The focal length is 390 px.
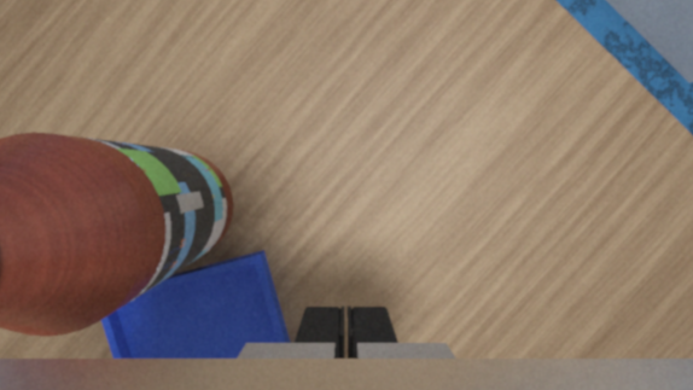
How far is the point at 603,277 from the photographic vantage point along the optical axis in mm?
244

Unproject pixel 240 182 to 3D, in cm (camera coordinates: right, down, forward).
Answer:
(-6.3, -0.7, 23.4)

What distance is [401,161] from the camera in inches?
9.29

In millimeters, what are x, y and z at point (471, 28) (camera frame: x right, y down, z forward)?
(73, -98, 232)

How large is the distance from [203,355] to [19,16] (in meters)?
0.223

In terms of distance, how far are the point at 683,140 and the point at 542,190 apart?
0.296 feet

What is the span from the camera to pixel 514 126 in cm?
23.7

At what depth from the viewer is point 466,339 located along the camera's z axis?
0.244 m

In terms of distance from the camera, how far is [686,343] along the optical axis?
0.249 metres

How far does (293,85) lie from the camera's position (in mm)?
231

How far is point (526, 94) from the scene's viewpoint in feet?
0.774

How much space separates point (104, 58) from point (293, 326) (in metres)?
0.193

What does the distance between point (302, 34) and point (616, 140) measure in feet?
0.648

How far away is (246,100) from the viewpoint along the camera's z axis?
0.231 m

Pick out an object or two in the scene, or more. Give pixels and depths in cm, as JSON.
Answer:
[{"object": "bottle", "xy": [77, 227], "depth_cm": 10.9}, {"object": "tray", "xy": [201, 313], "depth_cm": 23.5}]
